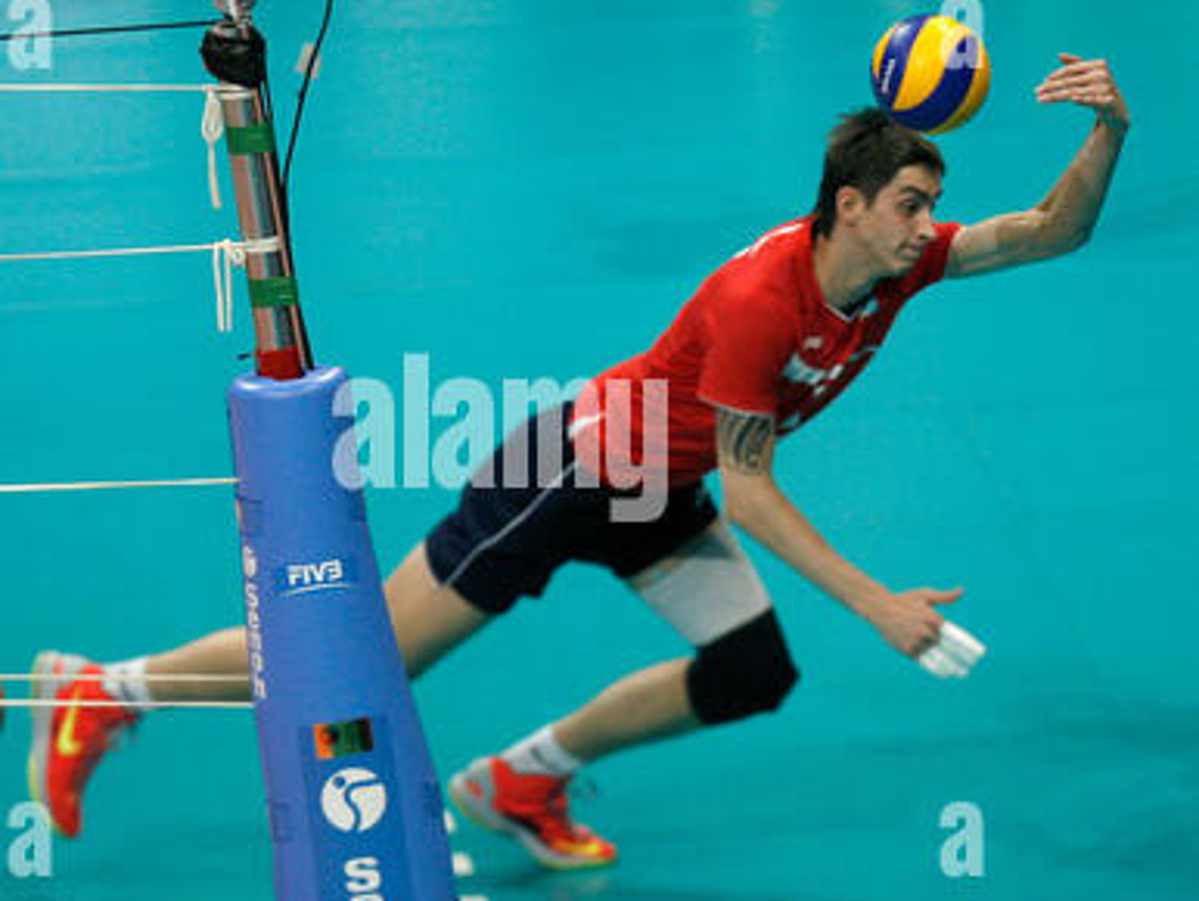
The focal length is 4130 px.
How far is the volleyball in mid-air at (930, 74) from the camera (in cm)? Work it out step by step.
Endpoints: (869, 73), (991, 73)
Actual size ≈ 27.4 cm
Apparent size = 991 − 869 = 122 px
Distance from the camera = focal length × actual size ÷ apparent size = 4130 × 27.4 ÷ 122 = 927.6 cm
